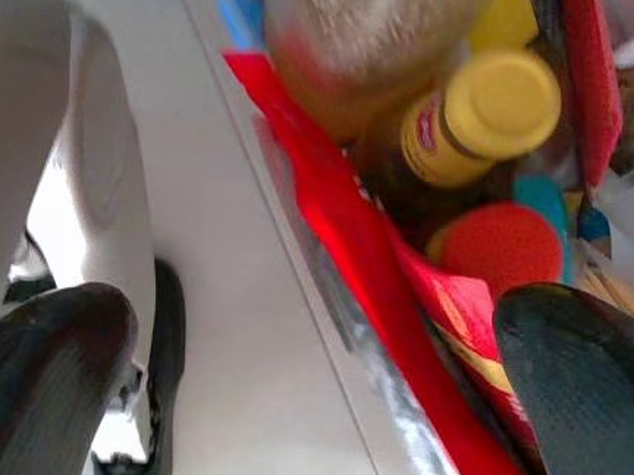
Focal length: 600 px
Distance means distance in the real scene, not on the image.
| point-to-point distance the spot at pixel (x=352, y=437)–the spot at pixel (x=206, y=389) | 142 mm |
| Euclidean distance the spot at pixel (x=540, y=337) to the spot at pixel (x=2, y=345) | 72 mm |
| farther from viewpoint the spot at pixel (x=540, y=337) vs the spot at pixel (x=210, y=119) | the spot at pixel (x=210, y=119) |
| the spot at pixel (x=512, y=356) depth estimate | 97 mm |
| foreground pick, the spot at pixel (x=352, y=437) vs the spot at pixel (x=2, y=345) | the spot at pixel (x=2, y=345) |
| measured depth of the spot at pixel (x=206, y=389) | 534 mm |
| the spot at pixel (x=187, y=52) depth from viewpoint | 562 mm |
